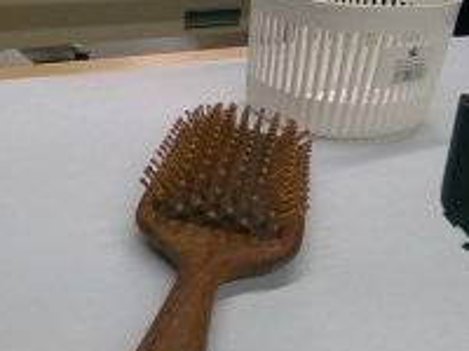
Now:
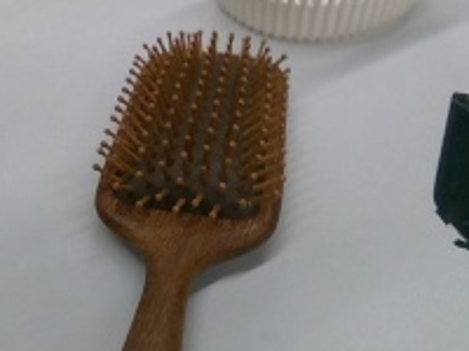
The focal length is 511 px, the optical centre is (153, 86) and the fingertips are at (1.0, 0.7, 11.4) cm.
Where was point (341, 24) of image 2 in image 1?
[356, 124]
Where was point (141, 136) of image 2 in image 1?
[182, 168]
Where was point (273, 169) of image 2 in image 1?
[296, 203]
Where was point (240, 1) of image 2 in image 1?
[269, 97]
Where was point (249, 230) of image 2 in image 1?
[274, 248]
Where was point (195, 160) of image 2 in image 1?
[229, 187]
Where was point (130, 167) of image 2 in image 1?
[171, 187]
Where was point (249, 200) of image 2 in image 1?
[275, 223]
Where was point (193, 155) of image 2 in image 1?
[227, 184]
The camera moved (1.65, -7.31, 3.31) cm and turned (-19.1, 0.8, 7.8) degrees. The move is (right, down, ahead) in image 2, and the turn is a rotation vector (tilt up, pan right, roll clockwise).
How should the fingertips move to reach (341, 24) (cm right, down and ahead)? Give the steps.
Match in image 1: (356, 124)
Lens distortion: small
Without the rotation = (356, 124) rotated by (19.1, -0.8, -7.8) degrees = (347, -78)
Shift in y = -78 - 24 = -102 px
Pixels from centre = -78 - 86 = -164 px
Depth = (focal length * move down - pixels from centre * move ahead) / shift = (511 * (-7.31) - (-164) * 3.31) / (-102) = (-3735.41 - (-542.84)) / (-102) = -3192.57 / (-102) = 31.3 cm
Right of the camera = (x - centre x) * depth / focal length = (341 - 153) * 31.3 / 511 = 11.5 cm
Down from the camera = (y - centre y) * depth / focal length = (24 - 86) * 31.3 / 511 = -3.8 cm
From the fingertips = (right, down, depth) - fingertips = (11.5, -3.8, 31.3) - (1.0, 0.7, 11.4) = (10.5, -4.5, 19.9) cm
Would the fingertips close on that exact spot? no
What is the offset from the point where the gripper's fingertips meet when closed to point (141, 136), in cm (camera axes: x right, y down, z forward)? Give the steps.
Match in image 1: (182, 168)
Lens distortion: small
Without the rotation = (182, 168) rotated by (19.1, -0.8, -7.8) degrees = (174, -8)
Shift in y = -8 - 136 = -144 px
Pixels from centre = -8 - 86 = -94 px
Depth = (focal length * move down - pixels from centre * move ahead) / shift = (511 * (-7.31) - (-94) * 3.31) / (-144) = (-3735.41 - (-311.14)) / (-144) = -3424.27 / (-144) = 23.8 cm
Right of the camera = (x - centre x) * depth / focal length = (141 - 153) * 23.8 / 511 = -0.6 cm
Down from the camera = (y - centre y) * depth / focal length = (136 - 86) * 23.8 / 511 = 2.3 cm
From the fingertips = (right, down, depth) - fingertips = (-0.6, 2.3, 23.8) - (1.0, 0.7, 11.4) = (-1.6, 1.6, 12.4) cm
Would the fingertips close on that exact spot? no
